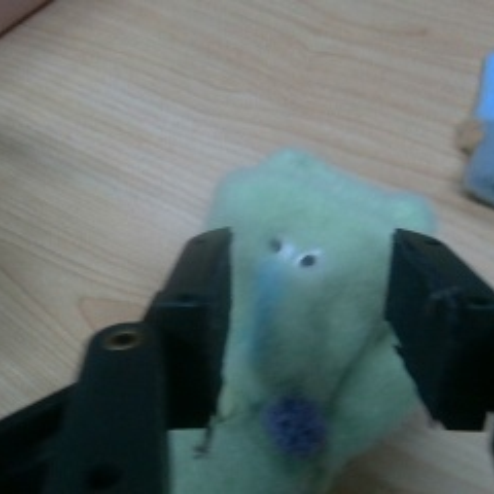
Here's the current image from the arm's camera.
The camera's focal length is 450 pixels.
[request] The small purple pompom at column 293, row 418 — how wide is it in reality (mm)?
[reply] 11 mm
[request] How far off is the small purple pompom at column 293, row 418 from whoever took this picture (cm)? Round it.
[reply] 9 cm
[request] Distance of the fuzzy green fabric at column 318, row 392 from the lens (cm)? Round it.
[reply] 10 cm
